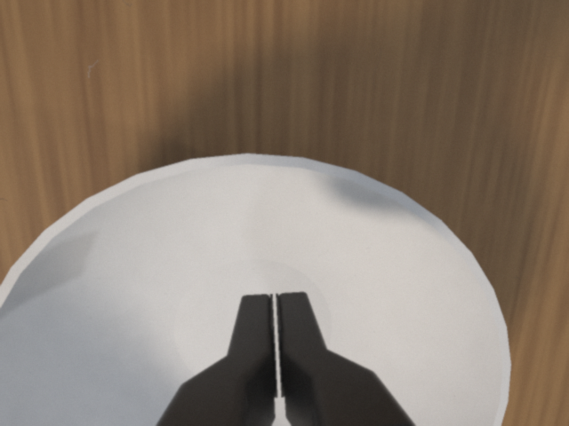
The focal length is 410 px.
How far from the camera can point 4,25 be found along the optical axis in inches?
5.96

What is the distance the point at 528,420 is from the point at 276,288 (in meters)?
0.162

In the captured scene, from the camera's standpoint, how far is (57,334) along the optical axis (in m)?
0.158

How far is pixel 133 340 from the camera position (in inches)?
7.25

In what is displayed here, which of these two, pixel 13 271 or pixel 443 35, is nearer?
pixel 13 271

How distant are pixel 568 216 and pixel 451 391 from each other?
0.320 feet

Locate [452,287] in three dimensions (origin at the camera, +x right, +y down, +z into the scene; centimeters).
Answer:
(6.2, 2.7, 15.3)

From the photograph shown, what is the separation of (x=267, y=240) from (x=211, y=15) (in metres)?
0.091

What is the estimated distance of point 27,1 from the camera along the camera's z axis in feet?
0.491

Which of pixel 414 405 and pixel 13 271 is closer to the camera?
pixel 13 271

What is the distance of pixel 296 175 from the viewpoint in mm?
140

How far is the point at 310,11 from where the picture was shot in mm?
158

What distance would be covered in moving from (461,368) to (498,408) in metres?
0.019

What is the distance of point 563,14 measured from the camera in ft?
0.541

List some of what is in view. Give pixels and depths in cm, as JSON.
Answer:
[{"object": "bowl", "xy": [224, 240], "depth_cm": 17.6}]

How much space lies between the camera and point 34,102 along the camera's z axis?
16.0 centimetres

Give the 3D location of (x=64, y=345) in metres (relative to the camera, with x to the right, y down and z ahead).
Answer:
(-0.086, 0.052, 0.163)

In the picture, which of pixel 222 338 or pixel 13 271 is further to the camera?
pixel 222 338
